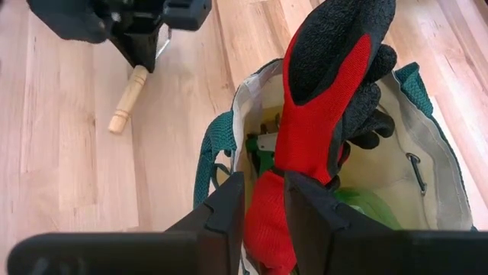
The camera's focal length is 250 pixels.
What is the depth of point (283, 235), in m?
0.17
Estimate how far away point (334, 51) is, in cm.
15.0
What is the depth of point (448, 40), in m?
0.34
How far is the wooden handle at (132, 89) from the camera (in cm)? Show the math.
Physical span ≈ 9.0 cm
Opposite edges: (113, 133), (143, 66)
Span in the image = √((143 - 113)² + (133 - 66)²) = 73 px
Distance = focal length × physical span / span in the image = 250 × 9.0 / 73 = 30.8 cm
